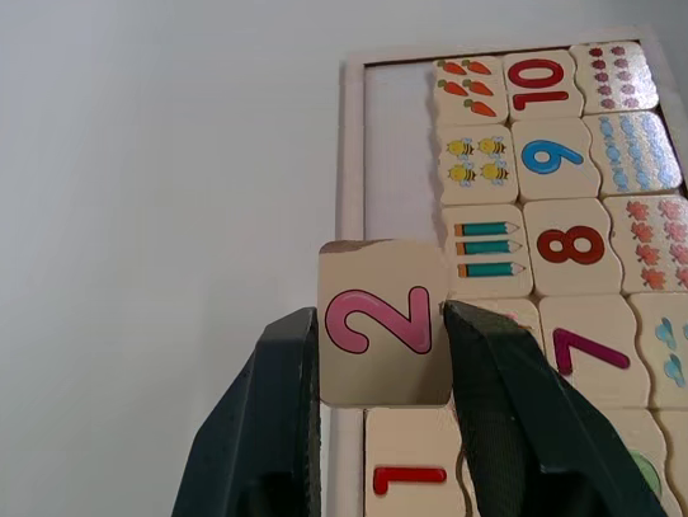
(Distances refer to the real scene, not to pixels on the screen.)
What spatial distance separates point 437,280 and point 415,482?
2.94 inches

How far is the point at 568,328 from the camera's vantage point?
0.16 m

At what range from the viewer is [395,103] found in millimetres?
216

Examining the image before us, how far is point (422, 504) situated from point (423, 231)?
91mm

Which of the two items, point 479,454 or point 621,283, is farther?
point 621,283

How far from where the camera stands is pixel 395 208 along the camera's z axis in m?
0.19

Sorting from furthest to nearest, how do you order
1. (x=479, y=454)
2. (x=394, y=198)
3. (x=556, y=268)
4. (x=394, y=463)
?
(x=394, y=198)
(x=556, y=268)
(x=394, y=463)
(x=479, y=454)

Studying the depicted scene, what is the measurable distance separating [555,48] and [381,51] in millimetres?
76

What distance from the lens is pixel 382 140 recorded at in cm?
20.7

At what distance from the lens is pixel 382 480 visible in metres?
0.14

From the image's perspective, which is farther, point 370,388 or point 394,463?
point 394,463

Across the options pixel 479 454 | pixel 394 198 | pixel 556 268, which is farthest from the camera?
pixel 394 198

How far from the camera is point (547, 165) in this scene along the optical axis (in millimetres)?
188

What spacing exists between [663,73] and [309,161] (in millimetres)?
151

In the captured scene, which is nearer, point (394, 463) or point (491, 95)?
point (394, 463)

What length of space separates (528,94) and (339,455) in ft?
0.52

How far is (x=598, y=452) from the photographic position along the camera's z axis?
6.0cm

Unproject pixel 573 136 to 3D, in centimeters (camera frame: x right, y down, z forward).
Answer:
(8.8, -4.7, 19.3)

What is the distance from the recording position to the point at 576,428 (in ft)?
0.21

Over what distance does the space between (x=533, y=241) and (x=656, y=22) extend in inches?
5.13

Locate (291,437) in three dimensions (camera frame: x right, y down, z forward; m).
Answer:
(-0.007, 0.023, 0.062)

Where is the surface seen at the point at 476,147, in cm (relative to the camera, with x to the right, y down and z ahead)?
(5.2, -4.3, 19.6)

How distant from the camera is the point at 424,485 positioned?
144 millimetres
